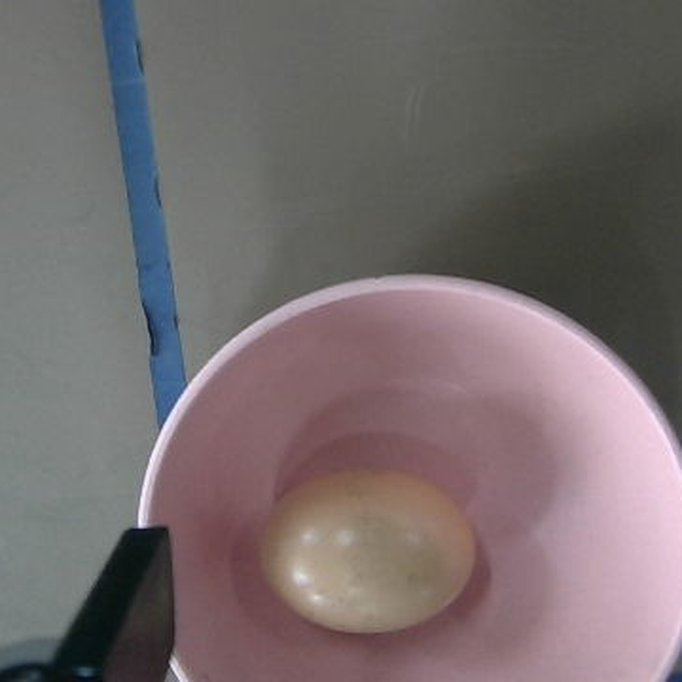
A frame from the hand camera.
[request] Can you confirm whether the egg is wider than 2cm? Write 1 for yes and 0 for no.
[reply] 1
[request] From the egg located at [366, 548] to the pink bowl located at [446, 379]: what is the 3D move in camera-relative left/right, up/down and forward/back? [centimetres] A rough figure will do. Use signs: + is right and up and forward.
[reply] 2, 4, 2
